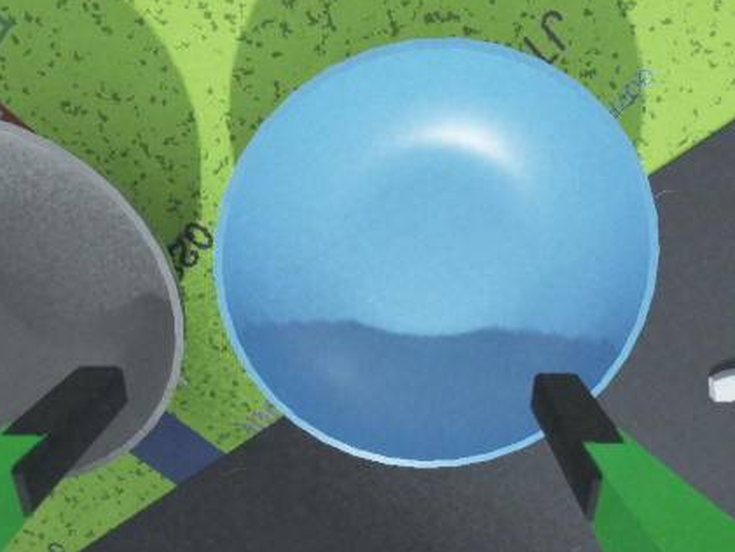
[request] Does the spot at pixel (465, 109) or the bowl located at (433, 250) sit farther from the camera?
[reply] bowl located at (433, 250)
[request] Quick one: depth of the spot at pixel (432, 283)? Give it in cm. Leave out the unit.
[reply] 20.1
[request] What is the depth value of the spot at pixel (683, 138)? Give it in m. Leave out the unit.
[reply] 0.185
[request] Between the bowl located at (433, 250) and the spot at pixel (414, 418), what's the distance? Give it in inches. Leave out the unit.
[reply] 2.9
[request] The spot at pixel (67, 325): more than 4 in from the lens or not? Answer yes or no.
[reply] yes
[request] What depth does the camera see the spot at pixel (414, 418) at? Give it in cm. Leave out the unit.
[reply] 20.0
